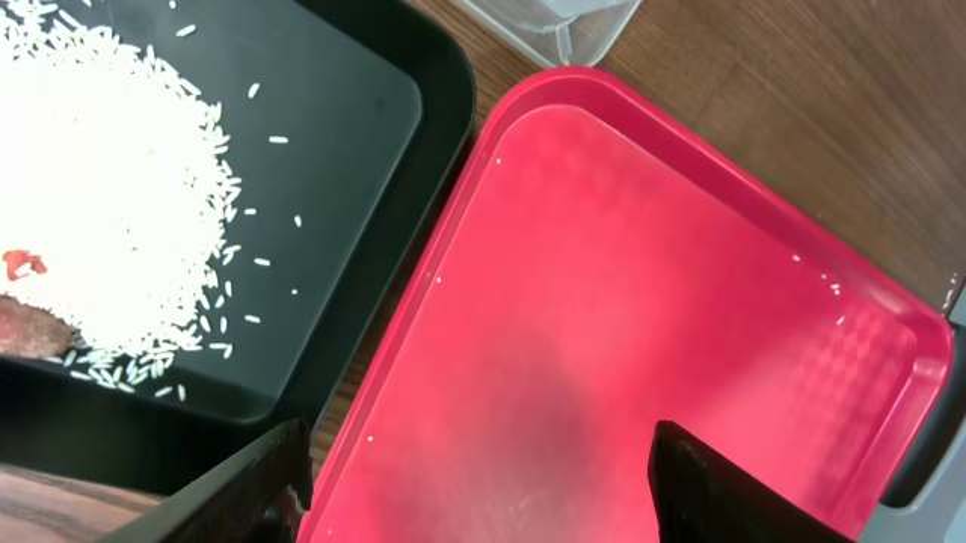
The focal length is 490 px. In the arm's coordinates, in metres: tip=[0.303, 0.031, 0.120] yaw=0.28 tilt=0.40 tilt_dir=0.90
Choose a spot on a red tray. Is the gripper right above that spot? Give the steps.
Red tray: pixel (649, 303)
Spot straight below the gripper: (385, 284)
Gap right in the picture ≈ 0.142 m
Gap up in the picture ≈ -0.021 m
Picture right, in the arm's axes = (cos(yaw), sin(yaw)) = (cos(0.28), sin(0.28)) = (0.961, 0.276)
Picture up, in the arm's axes = (-sin(yaw), cos(yaw)) = (-0.276, 0.961)
Move = gap right * picture right + gap up * picture up = 0.142 * (0.961, 0.276) + (-0.021) * (-0.276, 0.961) = (0.142, 0.019) m
New position = tip + move = (0.303, 0.031) + (0.142, 0.019) = (0.445, 0.050) m
Length of the move = sqrt(0.142^2 + 0.019^2) = 0.143 m
Lined up (within 0.02 m)? 0.143 >= 0.02, so no
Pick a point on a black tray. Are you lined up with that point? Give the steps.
Black tray: pixel (363, 138)
Spot straight below the gripper: (385, 284)
Gap right in the picture ≈ -0.008 m
Gap up in the picture ≈ 0.063 m
Picture right, in the arm's axes = (cos(yaw), sin(yaw)) = (cos(0.28), sin(0.28)) = (0.961, 0.276)
Picture up, in the arm's axes = (-sin(yaw), cos(yaw)) = (-0.276, 0.961)
Move = gap right * picture right + gap up * picture up = -0.008 * (0.961, 0.276) + 0.063 * (-0.276, 0.961) = (-0.025, 0.058) m
New position = tip + move = (0.303, 0.031) + (-0.025, 0.058) = (0.278, 0.089) m
Length of the move = sqrt((-0.025)^2 + 0.058^2) = 0.063 m
Lined up (within 0.02 m)? 0.063 >= 0.02, so no
